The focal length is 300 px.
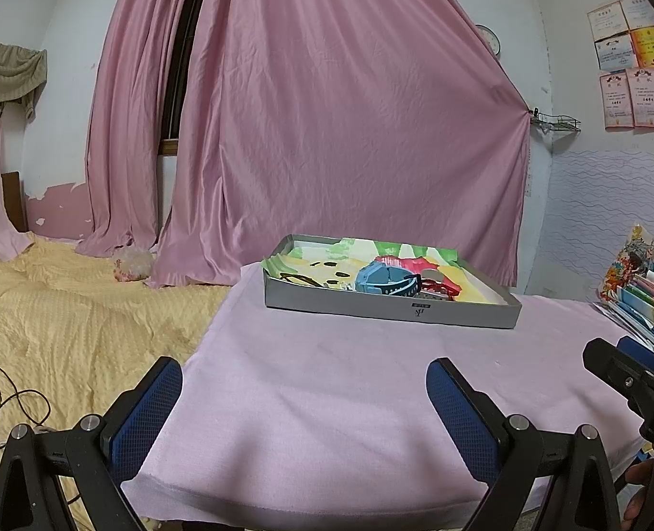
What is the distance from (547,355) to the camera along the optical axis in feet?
0.95

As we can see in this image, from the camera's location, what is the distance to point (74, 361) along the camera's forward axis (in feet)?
1.50

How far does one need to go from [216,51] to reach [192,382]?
51.88 inches

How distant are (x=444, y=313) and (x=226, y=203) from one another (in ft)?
3.02

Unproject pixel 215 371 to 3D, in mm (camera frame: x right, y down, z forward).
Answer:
(-88, 85, 212)

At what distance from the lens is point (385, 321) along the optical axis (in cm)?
33.6

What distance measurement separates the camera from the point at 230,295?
34.9 centimetres

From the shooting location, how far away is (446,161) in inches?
44.90

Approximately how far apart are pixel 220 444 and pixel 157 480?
4.8 centimetres

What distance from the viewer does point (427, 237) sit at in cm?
120.7

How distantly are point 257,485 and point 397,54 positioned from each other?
140.8 cm

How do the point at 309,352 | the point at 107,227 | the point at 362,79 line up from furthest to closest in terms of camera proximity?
the point at 107,227
the point at 362,79
the point at 309,352

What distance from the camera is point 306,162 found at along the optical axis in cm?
110.8

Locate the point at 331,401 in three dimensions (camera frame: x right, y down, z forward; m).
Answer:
(0.005, 0.101, 0.203)

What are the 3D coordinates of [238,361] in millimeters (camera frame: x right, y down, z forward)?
(-73, 81, 230)

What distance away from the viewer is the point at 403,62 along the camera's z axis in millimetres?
1021

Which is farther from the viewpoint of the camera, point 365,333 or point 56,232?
point 56,232

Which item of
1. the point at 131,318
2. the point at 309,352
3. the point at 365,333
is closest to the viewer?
the point at 309,352

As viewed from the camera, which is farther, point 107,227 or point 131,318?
point 107,227

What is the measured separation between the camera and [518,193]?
117.2 centimetres

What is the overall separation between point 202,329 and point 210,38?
3.866 feet

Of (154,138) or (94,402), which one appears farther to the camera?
(154,138)

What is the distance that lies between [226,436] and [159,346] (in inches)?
21.78
